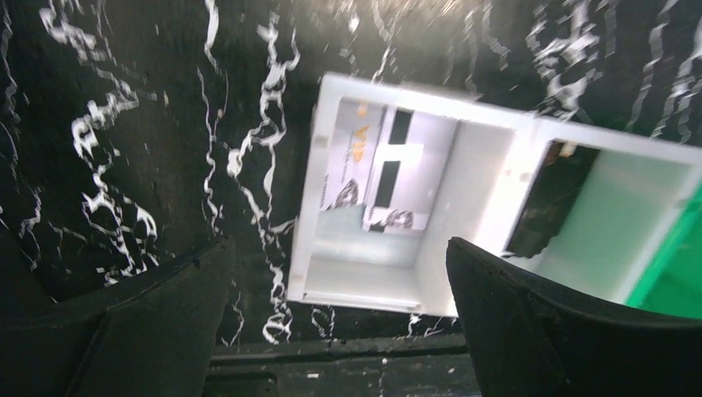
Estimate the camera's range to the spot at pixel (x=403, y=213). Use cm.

29.5 cm

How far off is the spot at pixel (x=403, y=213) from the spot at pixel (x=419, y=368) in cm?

19.6 cm

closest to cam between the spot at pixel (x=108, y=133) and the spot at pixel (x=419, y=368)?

the spot at pixel (x=108, y=133)

